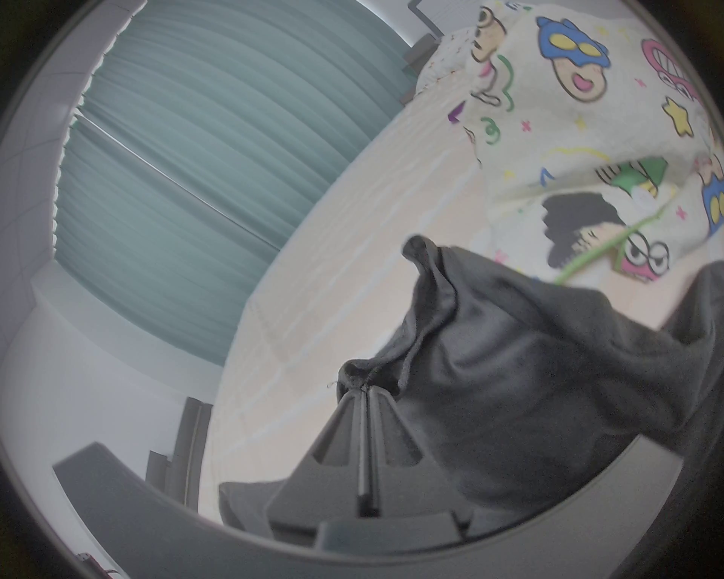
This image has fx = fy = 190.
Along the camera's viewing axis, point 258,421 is 25.3 centimeters out.
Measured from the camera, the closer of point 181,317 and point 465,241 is point 465,241.
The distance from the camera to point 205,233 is 114.0 centimeters.
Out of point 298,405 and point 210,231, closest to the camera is point 298,405.
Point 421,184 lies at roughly 24.1 centimeters from the camera.
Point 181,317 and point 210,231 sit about 97.5 centimeters from each other.
